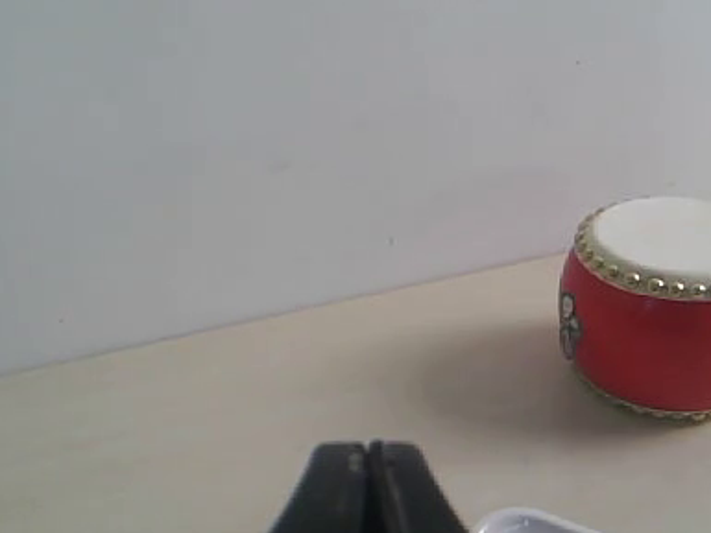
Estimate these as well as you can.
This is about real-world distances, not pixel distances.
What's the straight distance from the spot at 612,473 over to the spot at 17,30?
45 cm
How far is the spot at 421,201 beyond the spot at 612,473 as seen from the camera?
17 cm
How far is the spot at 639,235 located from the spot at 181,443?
32 cm
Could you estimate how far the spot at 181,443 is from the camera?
59 cm
